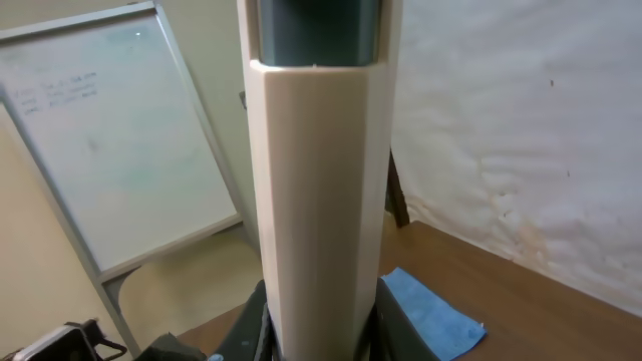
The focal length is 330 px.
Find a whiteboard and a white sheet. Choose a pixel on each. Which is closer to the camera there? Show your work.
Whiteboard: pixel (110, 130), depth ~ 133.2 cm
White sheet: pixel (542, 110), depth ~ 53.1 cm
Depths: 53.1 < 133.2
Answer: white sheet
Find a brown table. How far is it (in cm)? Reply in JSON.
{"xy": [522, 291], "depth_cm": 62.2}
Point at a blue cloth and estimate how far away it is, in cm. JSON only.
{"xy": [431, 311], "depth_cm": 64.9}
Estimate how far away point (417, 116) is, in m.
0.86
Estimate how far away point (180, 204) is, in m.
1.45
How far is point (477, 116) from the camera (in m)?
0.66
